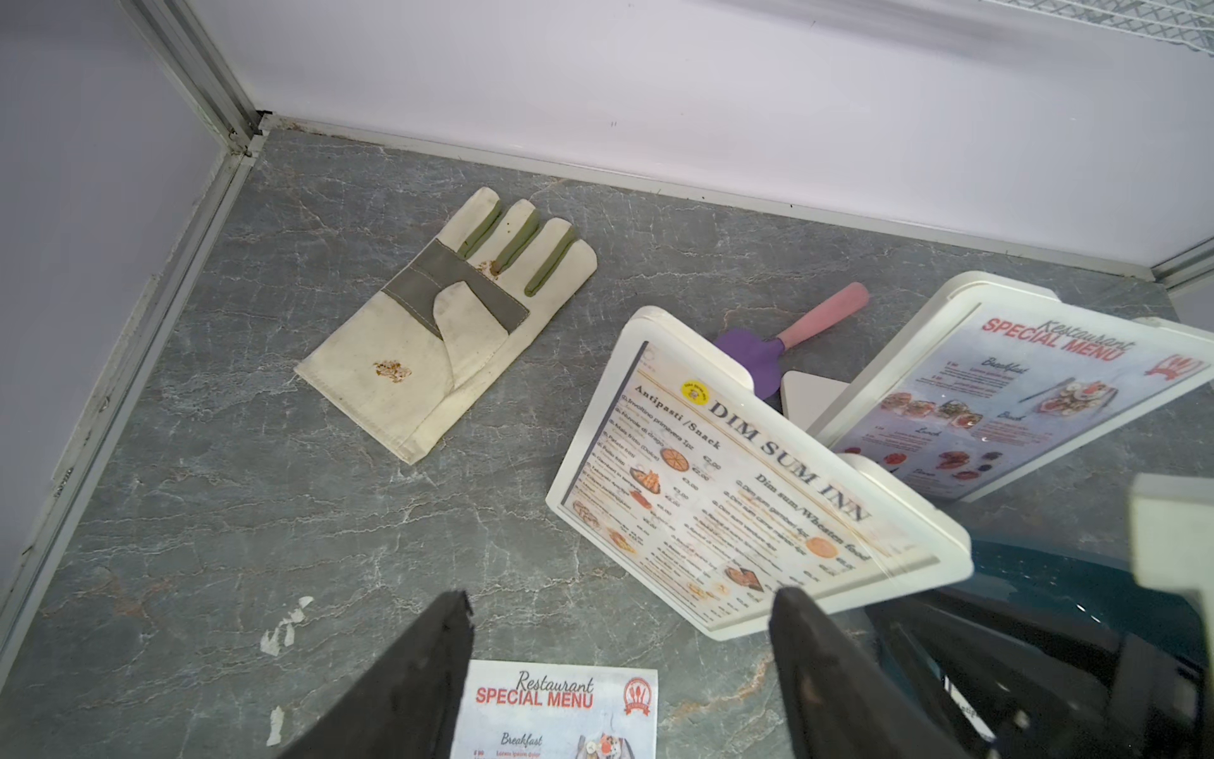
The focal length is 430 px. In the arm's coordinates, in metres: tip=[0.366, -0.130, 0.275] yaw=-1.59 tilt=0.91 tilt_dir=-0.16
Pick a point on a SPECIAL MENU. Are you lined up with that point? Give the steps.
SPECIAL MENU: pixel (1024, 393)
Where the gripper would land, going straight down: (554, 591)
Offset right in the image: about 0.282 m
Offset up in the image: about 0.105 m
Image right, in the arm's axes = (cos(yaw), sin(yaw)) = (cos(-1.59), sin(-1.59)) = (-0.019, -1.000)
Image up, in the arm's axes = (-sin(yaw), cos(yaw)) = (1.000, -0.019)
Move = offset right * image right + offset up * image up = 0.282 * (-0.019, -1.000) + 0.105 * (1.000, -0.019) = (0.100, -0.284) m
Target = tip + move = (0.366, -0.130) + (0.100, -0.284) = (0.466, -0.414) m
Length of the move = sqrt(0.100^2 + (-0.284)^2) = 0.301 m
Lined up (within 0.02 m)? 0.301 >= 0.02, so no
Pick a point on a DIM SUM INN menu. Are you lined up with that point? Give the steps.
DIM SUM INN menu: pixel (735, 499)
Where the gripper would land, going straight down: (554, 591)
Offset right in the image: about 0.079 m
Offset up in the image: about 0.041 m
Image right, in the arm's axes = (cos(yaw), sin(yaw)) = (cos(-1.59), sin(-1.59)) = (-0.019, -1.000)
Image up, in the arm's axes = (-sin(yaw), cos(yaw)) = (1.000, -0.019)
Move = offset right * image right + offset up * image up = 0.079 * (-0.019, -1.000) + 0.041 * (1.000, -0.019) = (0.039, -0.080) m
Target = tip + move = (0.366, -0.130) + (0.039, -0.080) = (0.405, -0.210) m
Length of the move = sqrt(0.039^2 + (-0.080)^2) = 0.089 m
Lined up (within 0.02 m)? 0.089 >= 0.02, so no
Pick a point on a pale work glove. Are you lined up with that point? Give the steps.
Pale work glove: pixel (447, 328)
Where the gripper would land, going straight down: (554, 591)
Offset right in the image: about -0.105 m
Offset up in the image: about 0.201 m
Image right, in the arm's axes = (cos(yaw), sin(yaw)) = (cos(-1.59), sin(-1.59)) = (-0.019, -1.000)
Image up, in the arm's axes = (-sin(yaw), cos(yaw)) = (1.000, -0.019)
Move = offset right * image right + offset up * image up = -0.105 * (-0.019, -1.000) + 0.201 * (1.000, -0.019) = (0.203, 0.101) m
Target = tip + move = (0.366, -0.130) + (0.203, 0.101) = (0.569, -0.029) m
Length of the move = sqrt(0.203^2 + 0.101^2) = 0.227 m
Lined up (within 0.02 m)? 0.227 >= 0.02, so no
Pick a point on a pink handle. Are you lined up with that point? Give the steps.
Pink handle: pixel (790, 337)
Where the gripper would land, going straight down: (554, 591)
Offset right in the image: about 0.225 m
Offset up in the image: about 0.215 m
Image right, in the arm's axes = (cos(yaw), sin(yaw)) = (cos(-1.59), sin(-1.59)) = (-0.019, -1.000)
Image up, in the arm's axes = (-sin(yaw), cos(yaw)) = (1.000, -0.019)
Move = offset right * image right + offset up * image up = 0.225 * (-0.019, -1.000) + 0.215 * (1.000, -0.019) = (0.211, -0.229) m
Target = tip + move = (0.366, -0.130) + (0.211, -0.229) = (0.577, -0.359) m
Length of the move = sqrt(0.211^2 + (-0.229)^2) = 0.311 m
Lined up (within 0.02 m)? 0.311 >= 0.02, so no
